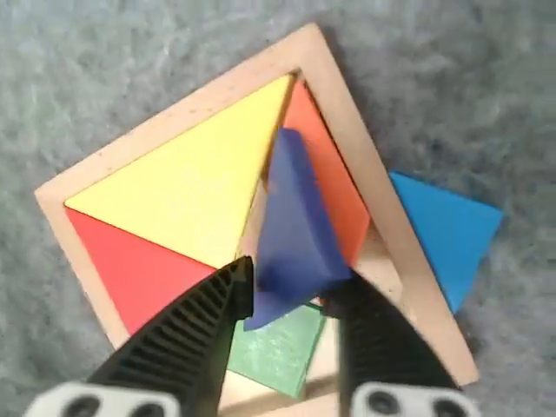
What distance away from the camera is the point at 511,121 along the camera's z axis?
11.6cm

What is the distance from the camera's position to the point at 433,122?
0.401 feet

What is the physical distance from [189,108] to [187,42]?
0.024 meters

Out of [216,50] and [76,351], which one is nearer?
[216,50]

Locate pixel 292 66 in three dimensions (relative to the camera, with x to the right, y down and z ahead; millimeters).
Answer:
(6, -44, 125)

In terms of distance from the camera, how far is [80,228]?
16.0 centimetres

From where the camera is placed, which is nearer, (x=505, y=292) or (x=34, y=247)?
(x=505, y=292)

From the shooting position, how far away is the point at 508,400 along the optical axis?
13.4 centimetres

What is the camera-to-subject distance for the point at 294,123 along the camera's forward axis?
12.9cm

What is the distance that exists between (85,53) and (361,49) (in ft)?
0.346

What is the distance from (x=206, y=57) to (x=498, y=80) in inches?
3.68

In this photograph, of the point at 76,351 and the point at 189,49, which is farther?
the point at 76,351

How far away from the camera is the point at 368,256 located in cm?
13.4

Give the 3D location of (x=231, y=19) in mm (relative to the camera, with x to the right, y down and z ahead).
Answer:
(-14, -63, 134)

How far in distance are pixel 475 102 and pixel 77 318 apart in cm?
18.5

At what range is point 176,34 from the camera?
14.1cm

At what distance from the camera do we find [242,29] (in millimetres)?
134

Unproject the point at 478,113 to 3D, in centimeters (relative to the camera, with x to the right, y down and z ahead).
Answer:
(6.1, -2.7, 11.8)

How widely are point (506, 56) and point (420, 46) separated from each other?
24mm

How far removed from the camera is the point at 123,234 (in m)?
0.155

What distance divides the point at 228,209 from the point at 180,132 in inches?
1.29
